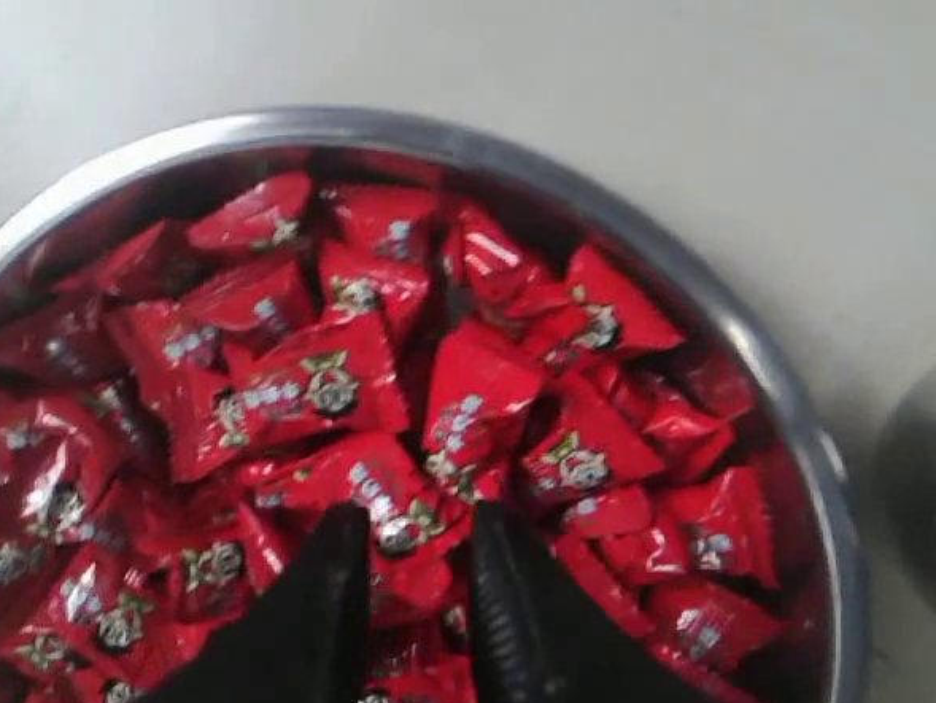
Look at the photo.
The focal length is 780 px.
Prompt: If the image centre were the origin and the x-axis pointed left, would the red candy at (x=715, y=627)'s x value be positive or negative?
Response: negative

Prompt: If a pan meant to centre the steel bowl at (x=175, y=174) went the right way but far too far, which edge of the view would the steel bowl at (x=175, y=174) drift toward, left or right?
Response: right

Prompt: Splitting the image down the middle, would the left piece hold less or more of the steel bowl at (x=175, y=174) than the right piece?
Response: more

